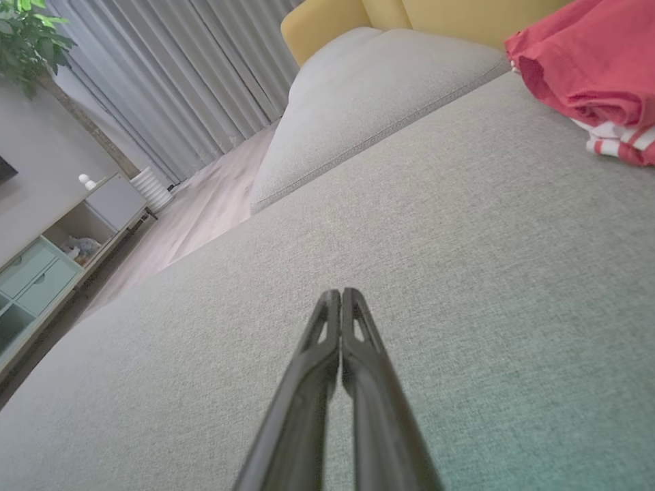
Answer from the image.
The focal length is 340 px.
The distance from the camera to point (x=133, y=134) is 3686 mm.
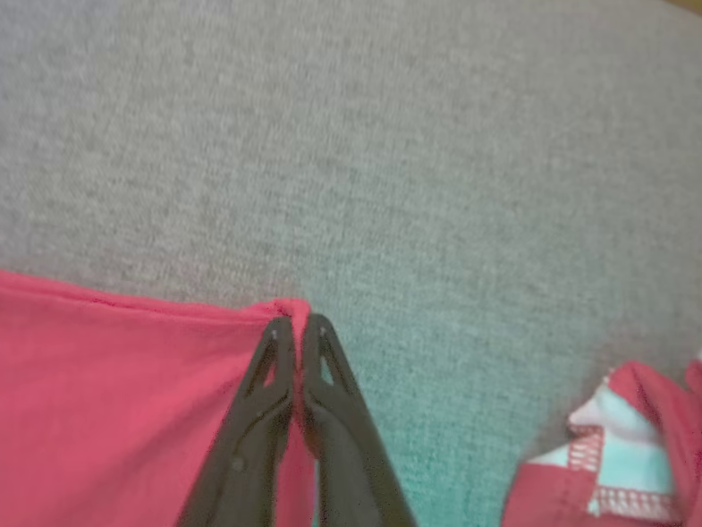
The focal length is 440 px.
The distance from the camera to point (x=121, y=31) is 121 mm.
